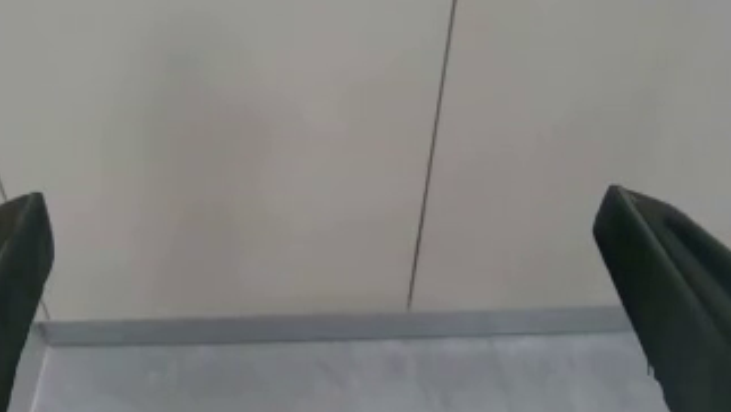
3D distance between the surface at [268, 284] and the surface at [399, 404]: 22.6cm
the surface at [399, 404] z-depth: 84.3cm
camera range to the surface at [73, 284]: 70.6cm
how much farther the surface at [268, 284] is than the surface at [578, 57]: 11.7cm
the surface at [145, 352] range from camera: 85.1cm
